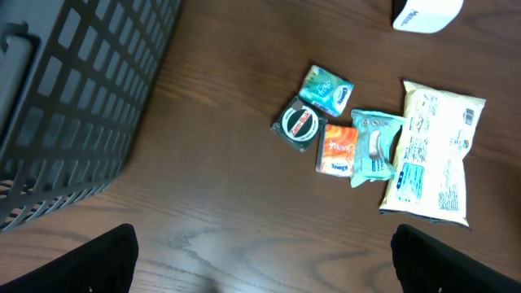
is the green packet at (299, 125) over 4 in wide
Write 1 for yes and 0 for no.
0

